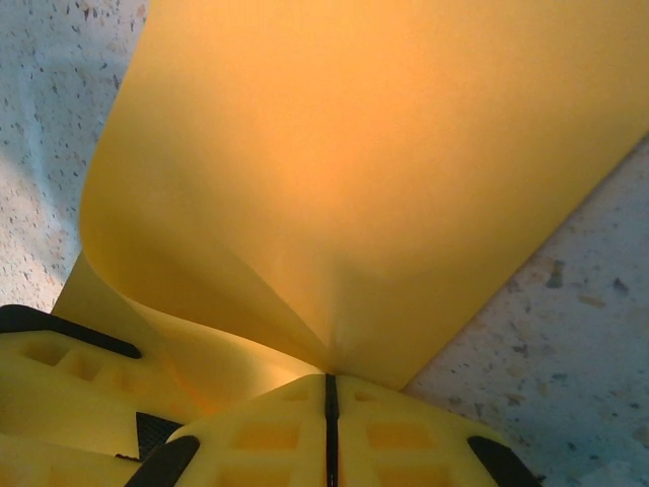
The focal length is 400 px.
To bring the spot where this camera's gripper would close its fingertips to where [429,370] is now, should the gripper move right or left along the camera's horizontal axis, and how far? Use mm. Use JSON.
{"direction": "right", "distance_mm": 19}

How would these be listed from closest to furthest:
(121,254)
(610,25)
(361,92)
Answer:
(610,25) < (361,92) < (121,254)

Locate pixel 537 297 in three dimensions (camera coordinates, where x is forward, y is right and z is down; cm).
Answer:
(6.3, 3.4, 0.8)

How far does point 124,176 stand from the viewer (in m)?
0.11

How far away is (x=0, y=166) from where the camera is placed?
0.549 feet

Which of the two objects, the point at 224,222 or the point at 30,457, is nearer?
the point at 30,457

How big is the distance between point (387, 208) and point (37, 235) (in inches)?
6.52

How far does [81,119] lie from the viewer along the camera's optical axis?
0.396 feet

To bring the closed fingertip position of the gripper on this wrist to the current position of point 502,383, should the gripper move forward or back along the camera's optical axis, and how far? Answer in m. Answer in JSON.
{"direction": "back", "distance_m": 0.023}

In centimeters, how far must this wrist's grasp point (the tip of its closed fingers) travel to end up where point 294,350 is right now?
1.4

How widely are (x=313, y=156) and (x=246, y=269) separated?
3.5 cm

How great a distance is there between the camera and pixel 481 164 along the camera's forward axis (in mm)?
61

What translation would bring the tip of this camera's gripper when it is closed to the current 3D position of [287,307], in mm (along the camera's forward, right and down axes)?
(2, -11, -20)

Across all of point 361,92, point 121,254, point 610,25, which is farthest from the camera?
point 121,254

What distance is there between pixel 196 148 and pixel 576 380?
0.298ft

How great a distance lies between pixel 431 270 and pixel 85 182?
0.11 m

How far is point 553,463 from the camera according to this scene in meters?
0.07

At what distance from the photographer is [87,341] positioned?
114 millimetres

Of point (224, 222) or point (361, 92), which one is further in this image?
point (224, 222)

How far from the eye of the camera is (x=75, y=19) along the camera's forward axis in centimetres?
10.8

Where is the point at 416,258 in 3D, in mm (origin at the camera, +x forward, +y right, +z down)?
(72, 16, 2)

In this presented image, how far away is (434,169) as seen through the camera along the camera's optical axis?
0.07 meters

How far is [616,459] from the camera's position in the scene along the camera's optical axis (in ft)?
0.21

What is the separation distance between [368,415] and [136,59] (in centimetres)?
9.8

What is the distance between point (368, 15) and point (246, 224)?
0.05 m

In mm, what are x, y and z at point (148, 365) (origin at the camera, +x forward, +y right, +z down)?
(118, -53, 35)

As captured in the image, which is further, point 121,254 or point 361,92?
point 121,254
